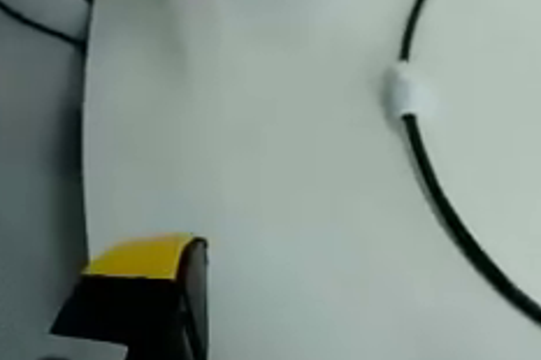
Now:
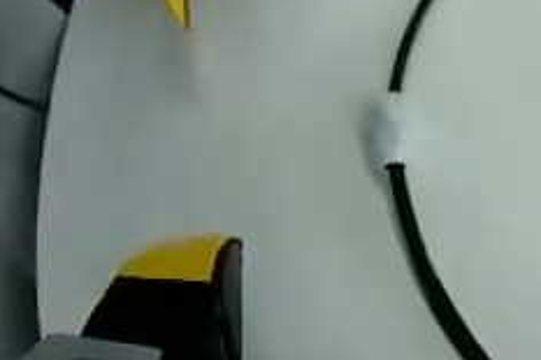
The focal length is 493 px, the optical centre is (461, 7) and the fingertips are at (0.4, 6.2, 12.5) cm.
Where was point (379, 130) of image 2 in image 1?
[394, 89]
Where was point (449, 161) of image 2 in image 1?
[451, 115]
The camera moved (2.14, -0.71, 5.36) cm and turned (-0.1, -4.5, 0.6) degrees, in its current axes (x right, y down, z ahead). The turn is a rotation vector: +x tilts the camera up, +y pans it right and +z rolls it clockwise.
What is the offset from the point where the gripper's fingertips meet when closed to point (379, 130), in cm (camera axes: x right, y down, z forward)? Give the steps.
Match in image 1: (394, 89)
Lens distortion: small
With the camera's turn undone = (394, 89) rotated by (0.1, 4.5, -0.6) degrees = (434, 88)
Shift in x = 434 - 379 = 55 px
Pixels from centre = 434 - 461 = -27 px
Depth = (focal length * move right - pixels from centre * move ahead) / shift = (493 * 2.14 - (-27) * 5.36) / 55 = (1055.02 - (-144.72)) / 55 = 1199.74 / 55 = 21.8 cm
Right of the camera ~ -3.7 cm
Down from the camera ~ 5.6 cm
From the fingertips = (right, down, depth) - fingertips = (-3.7, 5.6, 21.8) - (0.4, 6.2, 12.5) = (-4.1, -0.6, 9.3) cm
Between the fingers? no
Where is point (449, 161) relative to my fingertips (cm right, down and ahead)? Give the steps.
Match in image 1: (451, 115)
Lens distortion: small
With the camera's turn undone = (451, 115) rotated by (0.1, 4.5, -0.6) degrees = (491, 114)
Shift in y = 114 - 161 = -47 px
Pixels from centre = 114 - 7 = 107 px
Depth = (focal length * move down - pixels from centre * move ahead) / shift = (493 * (-0.71) - 107 * 5.36) / (-47) = (-350.03 - 573.52) / (-47) = -923.55 / (-47) = 19.6 cm
Right of the camera ~ -0.5 cm
Down from the camera ~ 6.4 cm
From the fingertips = (right, down, depth) - fingertips = (-0.5, 6.4, 19.6) - (0.4, 6.2, 12.5) = (-0.9, 0.2, 7.1) cm
Between the fingers? no
